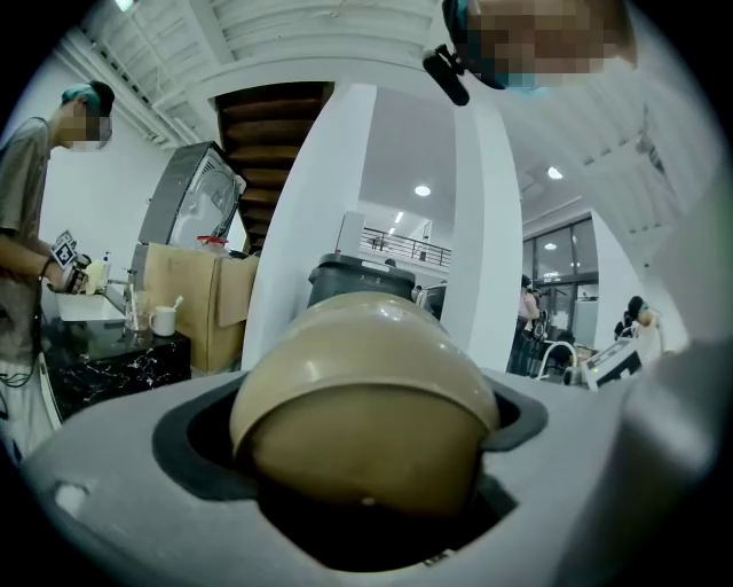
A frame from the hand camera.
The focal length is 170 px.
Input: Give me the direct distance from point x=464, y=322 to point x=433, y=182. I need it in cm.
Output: 512.3
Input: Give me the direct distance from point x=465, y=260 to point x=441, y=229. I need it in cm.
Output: 524.1
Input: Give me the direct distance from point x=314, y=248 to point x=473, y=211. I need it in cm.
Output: 102.2
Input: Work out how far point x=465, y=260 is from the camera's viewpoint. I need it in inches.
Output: 25.0
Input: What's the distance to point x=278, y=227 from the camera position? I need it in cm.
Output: 71.9
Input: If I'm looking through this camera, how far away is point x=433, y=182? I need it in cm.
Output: 427.9
